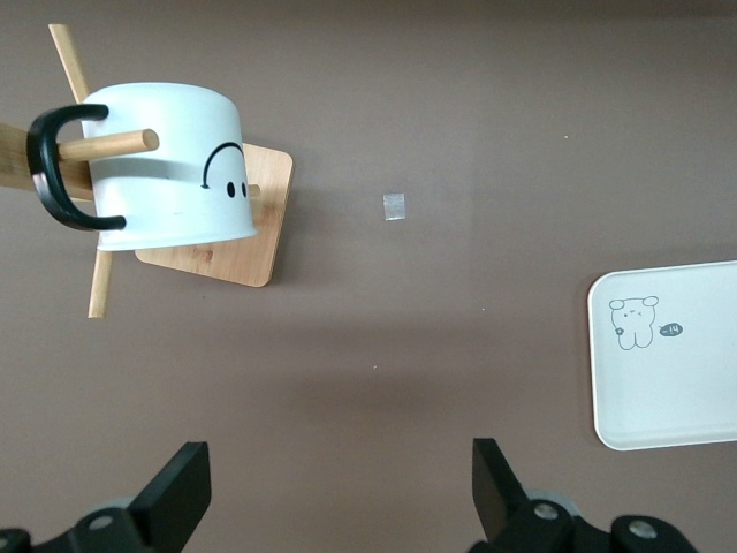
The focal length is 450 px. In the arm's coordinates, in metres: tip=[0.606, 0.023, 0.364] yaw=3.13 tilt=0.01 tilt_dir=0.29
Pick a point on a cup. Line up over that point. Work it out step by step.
Cup: at (166, 166)
Where the gripper would land: (368, 304)
Error right in the picture: about -0.098 m
Error up in the picture: about 0.119 m
Picture right, in the arm's axes = (cos(yaw), sin(yaw)) = (cos(3.13), sin(3.13)) = (-1.000, 0.012)
Picture up, in the arm's axes = (-sin(yaw), cos(yaw)) = (-0.012, -1.000)
Move = error right * picture right + error up * picture up = -0.098 * (-1.000, 0.012) + 0.119 * (-0.012, -1.000) = (0.097, -0.120) m
Target = tip + move = (0.606, 0.023) + (0.097, -0.120) = (0.703, -0.097) m
Distance to move = sqrt(0.097^2 + (-0.120)^2) = 0.154 m
Already lined up (within 0.02 m)? 0.154 >= 0.02, so no
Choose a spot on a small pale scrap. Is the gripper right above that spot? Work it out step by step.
Small pale scrap: at (395, 206)
Where the gripper would land: (368, 304)
Error right in the picture: about 0.036 m
Error up in the picture: about 0.116 m
Picture right, in the arm's axes = (cos(yaw), sin(yaw)) = (cos(3.13), sin(3.13)) = (-1.000, 0.012)
Picture up, in the arm's axes = (-sin(yaw), cos(yaw)) = (-0.012, -1.000)
Move = error right * picture right + error up * picture up = 0.036 * (-1.000, 0.012) + 0.116 * (-0.012, -1.000) = (-0.037, -0.116) m
Target = tip + move = (0.606, 0.023) + (-0.037, -0.116) = (0.569, -0.093) m
Distance to move = sqrt((-0.037)^2 + (-0.116)^2) = 0.122 m
Lined up (within 0.02 m)? 0.122 >= 0.02, so no
